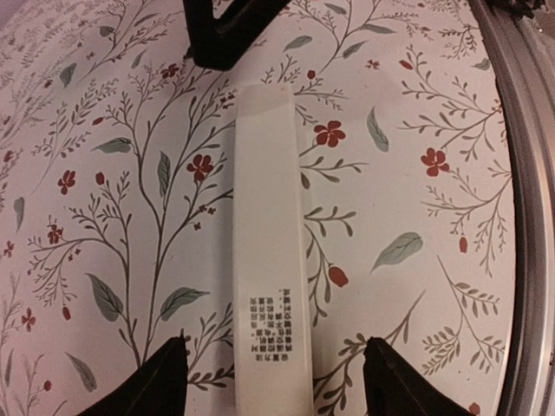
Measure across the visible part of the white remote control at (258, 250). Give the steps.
Actual size ≈ 2.8 cm
Endpoints: (232, 251), (306, 249)
Size in pixels = √((306 − 232)² + (251 − 249)²) = 74 px
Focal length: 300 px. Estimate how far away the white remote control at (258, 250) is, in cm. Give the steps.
Depth = focal length × actual size / size in pixels = 300 × 2.8 / 74 = 11.4 cm
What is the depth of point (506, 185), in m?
0.142
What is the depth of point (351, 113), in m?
0.165
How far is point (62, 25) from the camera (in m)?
0.247
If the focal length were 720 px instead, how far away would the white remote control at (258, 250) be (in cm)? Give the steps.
Depth = focal length × actual size / size in pixels = 720 × 2.8 / 74 = 27.2 cm
